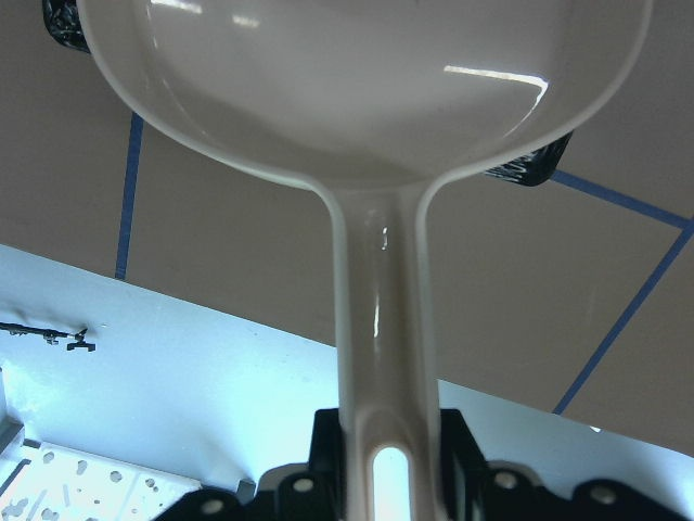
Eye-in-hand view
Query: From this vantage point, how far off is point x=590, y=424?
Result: 0.542 metres.
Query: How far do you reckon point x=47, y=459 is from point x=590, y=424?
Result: 1.945 metres.
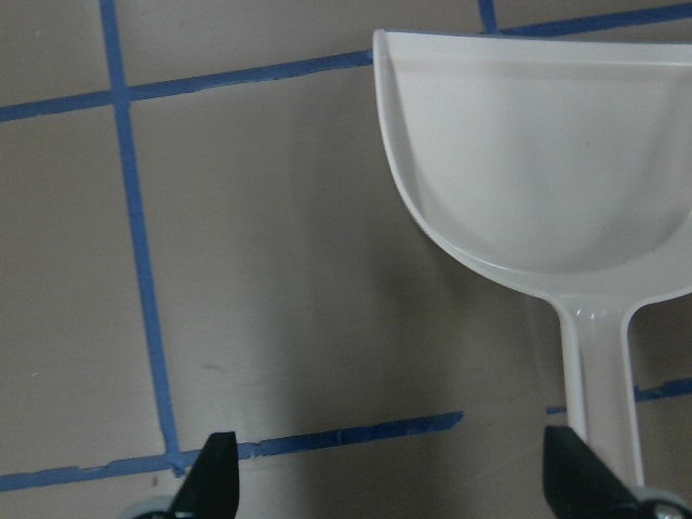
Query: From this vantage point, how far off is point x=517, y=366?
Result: 0.318 metres.
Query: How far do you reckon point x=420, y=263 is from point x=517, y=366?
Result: 0.090 metres.
